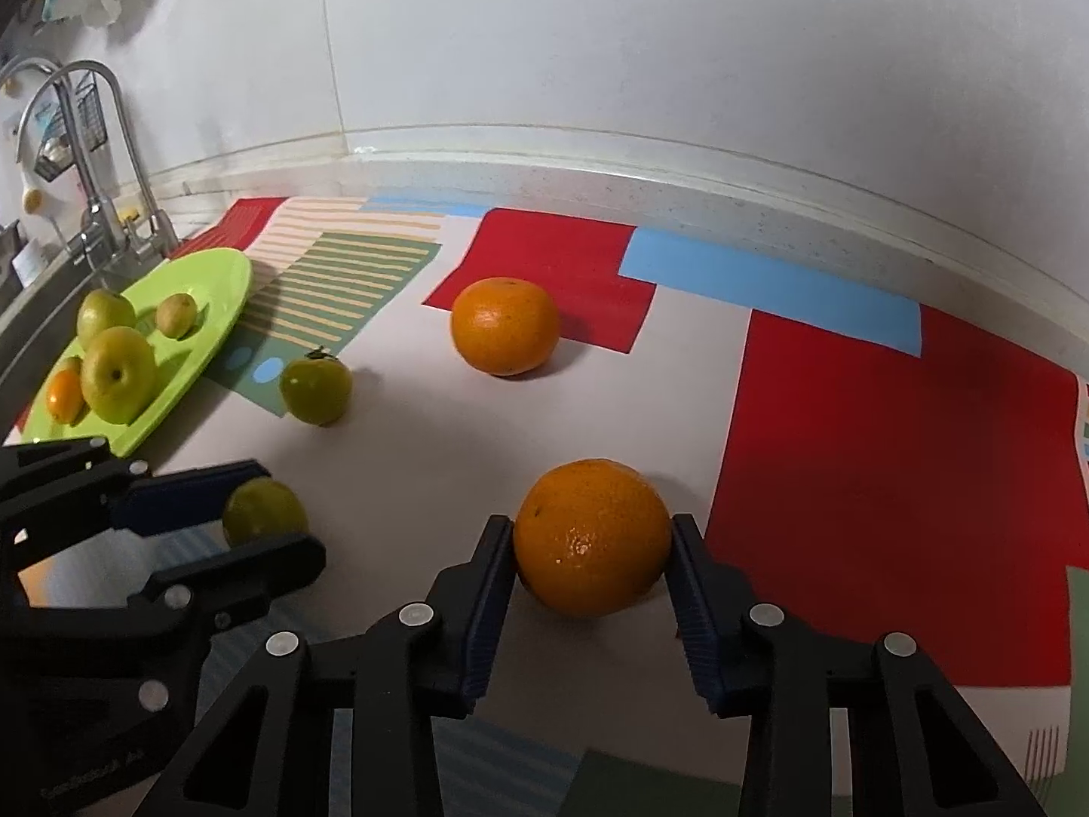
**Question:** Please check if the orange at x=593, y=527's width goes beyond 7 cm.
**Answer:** no

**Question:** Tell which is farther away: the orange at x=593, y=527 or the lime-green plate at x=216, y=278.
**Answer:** the lime-green plate

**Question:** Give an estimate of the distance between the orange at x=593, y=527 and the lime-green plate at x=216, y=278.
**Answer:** around 0.29 m

